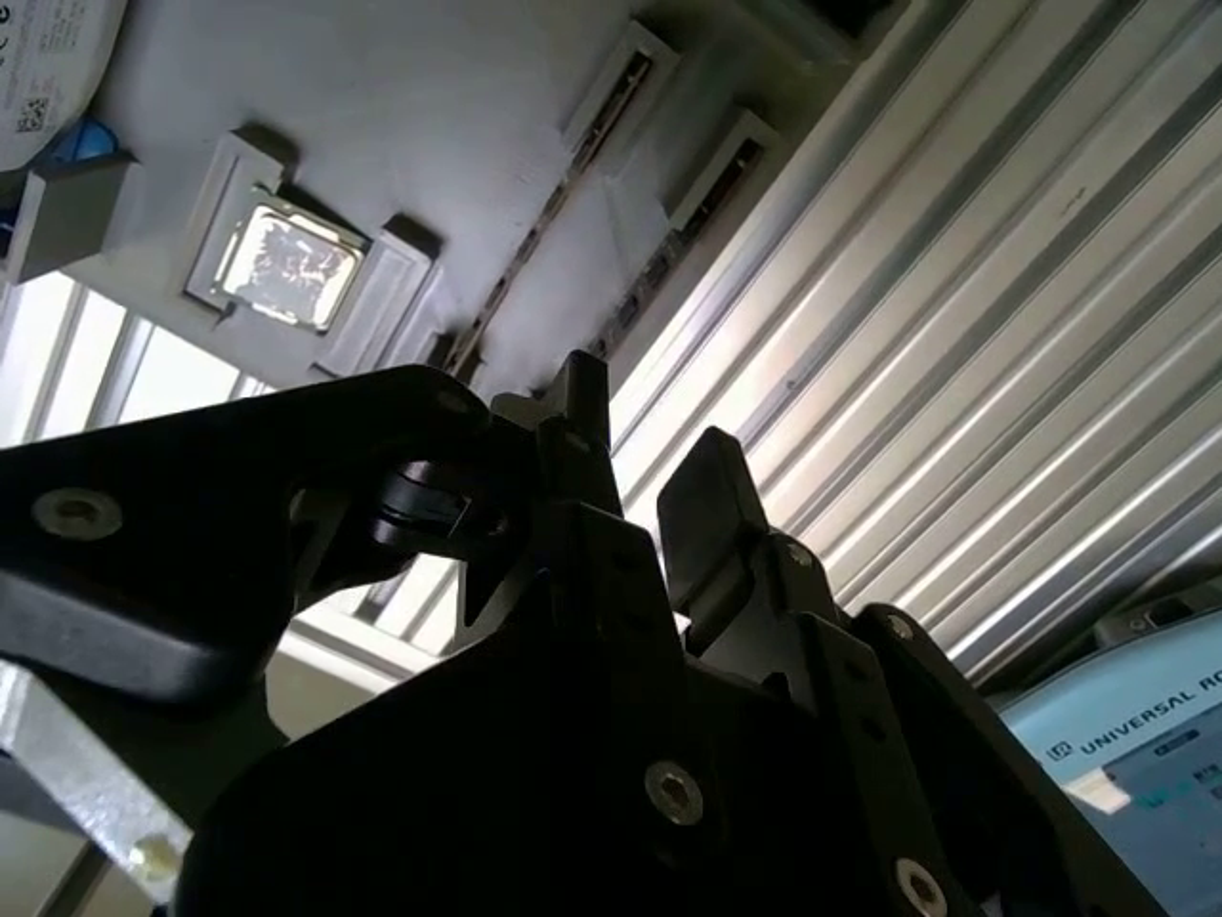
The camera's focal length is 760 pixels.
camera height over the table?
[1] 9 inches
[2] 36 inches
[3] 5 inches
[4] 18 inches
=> [1] 9 inches
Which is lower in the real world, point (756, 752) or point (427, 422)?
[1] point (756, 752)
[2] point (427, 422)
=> [2] point (427, 422)
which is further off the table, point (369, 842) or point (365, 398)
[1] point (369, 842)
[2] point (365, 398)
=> [1] point (369, 842)
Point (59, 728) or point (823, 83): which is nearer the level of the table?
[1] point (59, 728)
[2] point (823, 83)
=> [2] point (823, 83)
